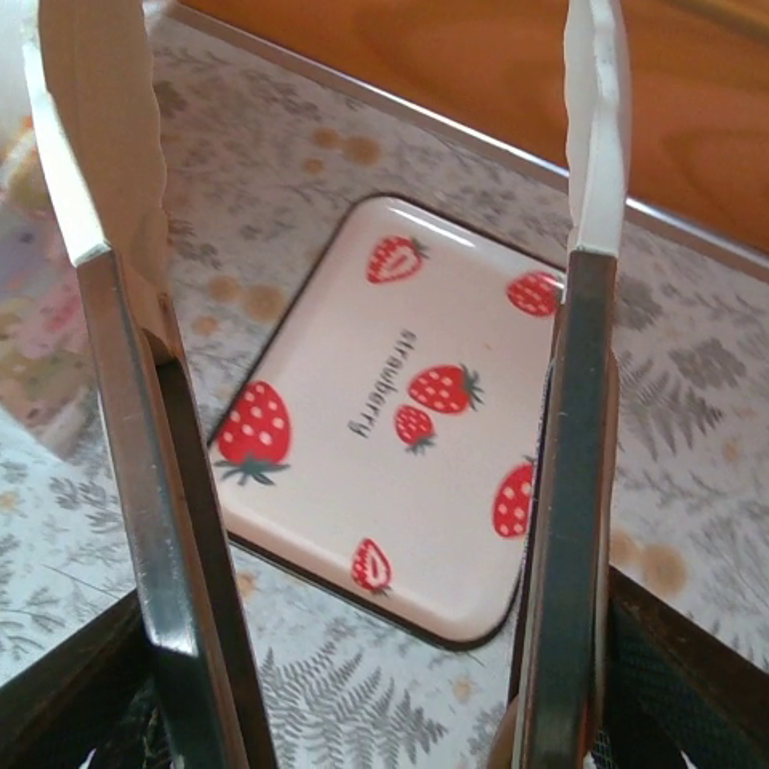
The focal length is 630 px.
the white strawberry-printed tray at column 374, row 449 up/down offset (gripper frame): 0.20 m down.
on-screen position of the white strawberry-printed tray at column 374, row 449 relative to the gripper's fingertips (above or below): Above.
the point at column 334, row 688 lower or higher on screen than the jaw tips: Lower.
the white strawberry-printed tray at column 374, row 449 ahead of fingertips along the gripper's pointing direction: 0.37 m.
